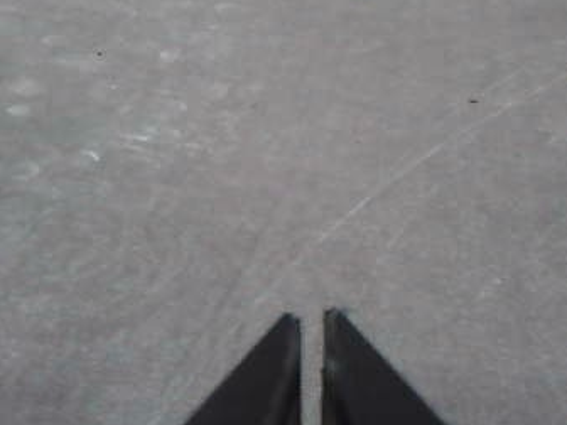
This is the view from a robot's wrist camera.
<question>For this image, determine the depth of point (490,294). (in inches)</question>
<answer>It's 12.5 in away.</answer>
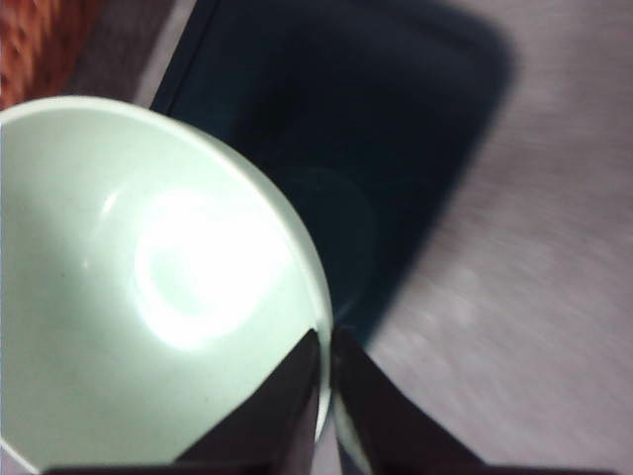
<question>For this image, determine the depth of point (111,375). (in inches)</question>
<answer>It's 6.8 in away.</answer>
